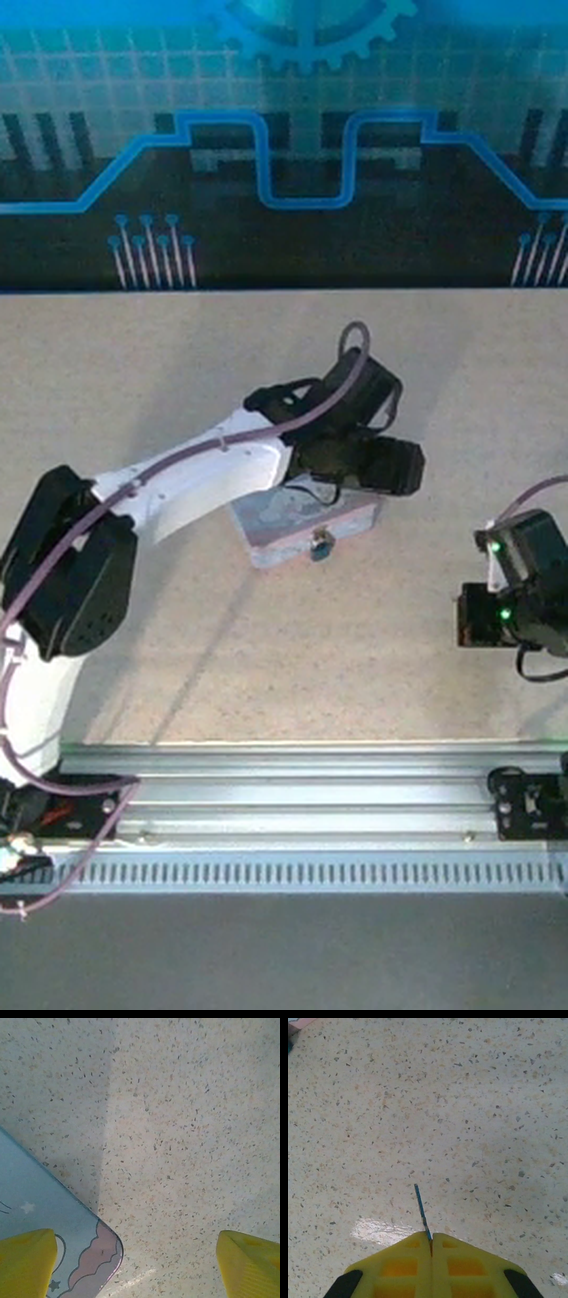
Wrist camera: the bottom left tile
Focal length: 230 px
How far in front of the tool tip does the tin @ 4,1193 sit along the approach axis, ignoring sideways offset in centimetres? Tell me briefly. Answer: 1.9 cm more.
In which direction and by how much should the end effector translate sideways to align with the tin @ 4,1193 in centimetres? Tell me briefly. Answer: 6.3 cm to the left, more or less.
